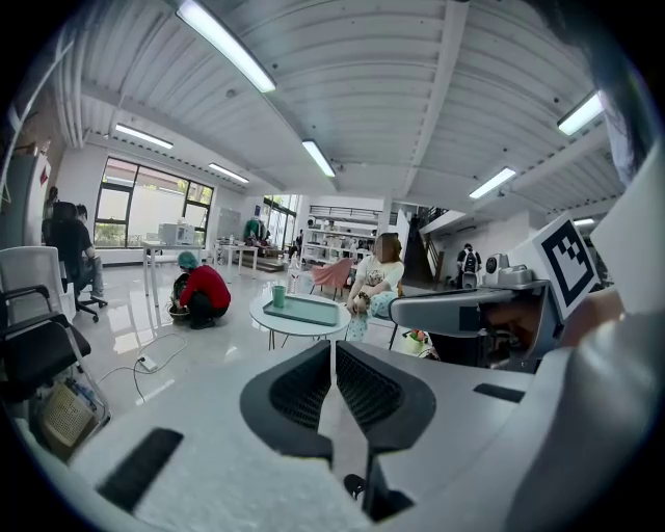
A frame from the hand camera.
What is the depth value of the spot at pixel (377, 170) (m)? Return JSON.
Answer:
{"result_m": 3.157}
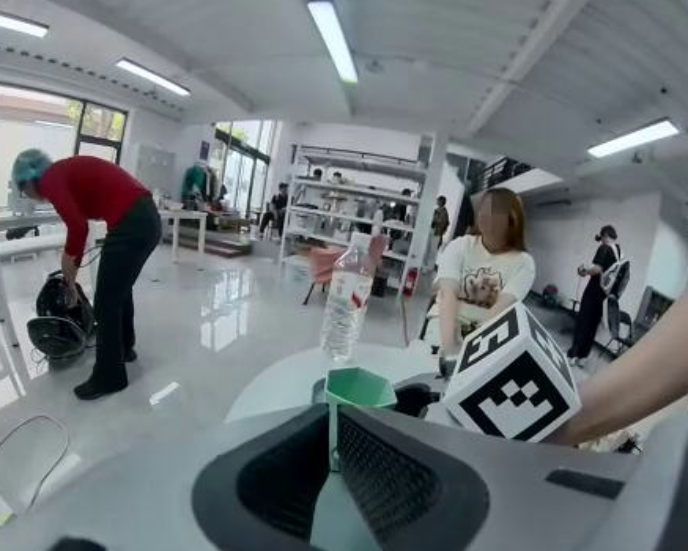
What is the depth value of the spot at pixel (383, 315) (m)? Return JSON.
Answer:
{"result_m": 2.710}
